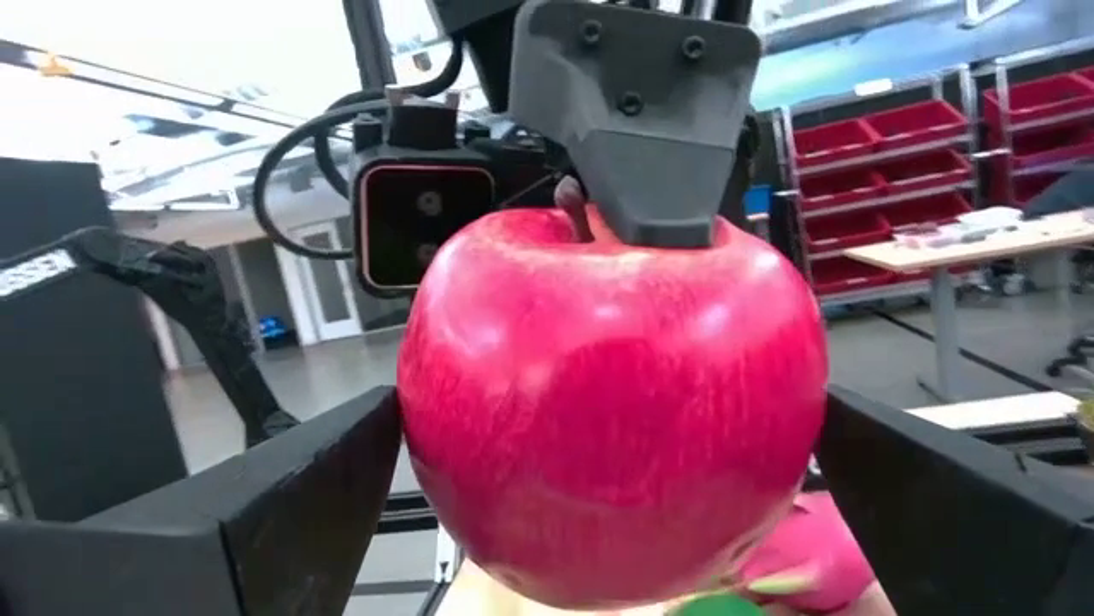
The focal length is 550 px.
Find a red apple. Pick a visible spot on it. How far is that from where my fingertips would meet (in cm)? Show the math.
Where the fingertips would meet: at (603, 405), depth ≈ 10.9 cm
Red apple: at (612, 365), depth ≈ 7.6 cm
Ahead = object depth − fingertip depth = 7.6 − 10.9 = -3.3 cm
Right of the fingertips ≈ -0.2 cm
Down from the fingertips ≈ -1.1 cm
Total distance = √(ahead² + right² + down²) = √((-3.3)² + (-0.2)² + (-1.1)²) = 3.5 cm
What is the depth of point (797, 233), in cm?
372.1
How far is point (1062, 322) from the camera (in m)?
3.050
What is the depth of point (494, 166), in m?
0.183
